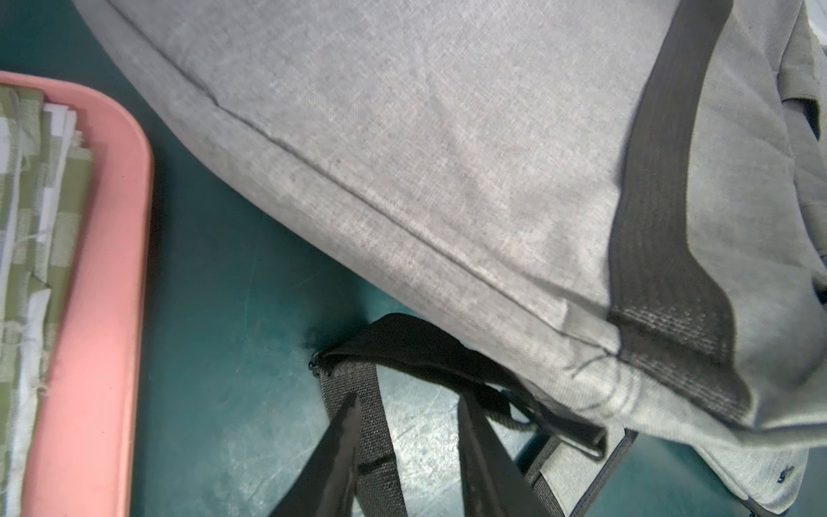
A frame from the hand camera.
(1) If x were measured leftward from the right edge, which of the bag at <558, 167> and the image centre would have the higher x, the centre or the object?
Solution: the centre
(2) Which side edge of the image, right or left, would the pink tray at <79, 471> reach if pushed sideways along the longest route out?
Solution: right
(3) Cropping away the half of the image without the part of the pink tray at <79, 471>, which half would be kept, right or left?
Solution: left
